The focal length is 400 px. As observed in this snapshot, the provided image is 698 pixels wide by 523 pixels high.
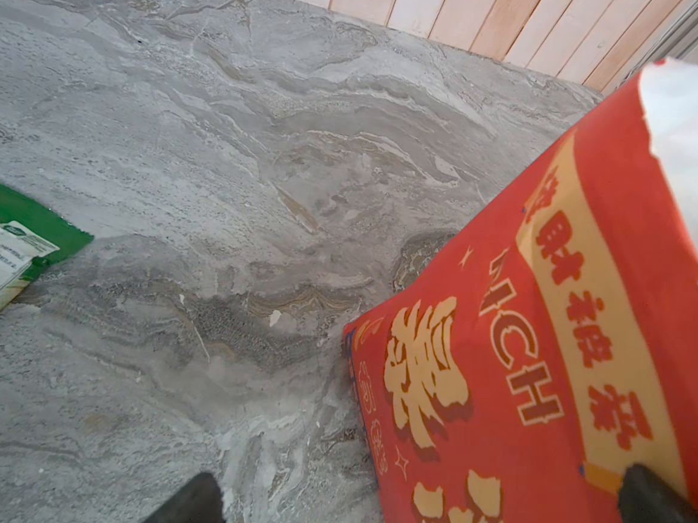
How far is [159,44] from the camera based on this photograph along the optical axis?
0.401 meters

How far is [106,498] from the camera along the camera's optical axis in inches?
9.71

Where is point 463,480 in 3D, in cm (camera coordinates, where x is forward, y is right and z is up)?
(15.4, 4.6, -8.1)

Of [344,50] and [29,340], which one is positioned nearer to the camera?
[29,340]

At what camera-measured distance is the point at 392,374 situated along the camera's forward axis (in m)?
0.210

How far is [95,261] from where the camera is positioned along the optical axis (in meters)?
0.302

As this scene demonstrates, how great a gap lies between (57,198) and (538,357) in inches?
12.89

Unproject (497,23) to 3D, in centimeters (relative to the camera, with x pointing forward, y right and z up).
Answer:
(55.1, 21.5, 31.9)

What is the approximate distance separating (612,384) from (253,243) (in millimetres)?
288

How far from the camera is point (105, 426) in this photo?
262mm

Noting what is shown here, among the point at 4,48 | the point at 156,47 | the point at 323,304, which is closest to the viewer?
the point at 323,304

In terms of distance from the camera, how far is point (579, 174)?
0.320 feet

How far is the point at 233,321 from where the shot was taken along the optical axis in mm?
307

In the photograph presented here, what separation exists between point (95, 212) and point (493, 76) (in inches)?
20.29

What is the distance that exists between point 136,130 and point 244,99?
3.76 inches

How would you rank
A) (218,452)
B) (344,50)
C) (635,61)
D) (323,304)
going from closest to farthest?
(218,452), (323,304), (344,50), (635,61)

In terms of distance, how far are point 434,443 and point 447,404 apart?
0.95 inches

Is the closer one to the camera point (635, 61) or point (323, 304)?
point (323, 304)

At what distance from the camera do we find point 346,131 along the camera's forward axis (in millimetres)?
425

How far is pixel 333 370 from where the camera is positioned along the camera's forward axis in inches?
12.22

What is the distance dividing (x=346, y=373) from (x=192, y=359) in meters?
0.104

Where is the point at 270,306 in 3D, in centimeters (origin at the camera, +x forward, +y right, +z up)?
(31.9, -5.6, -3.2)
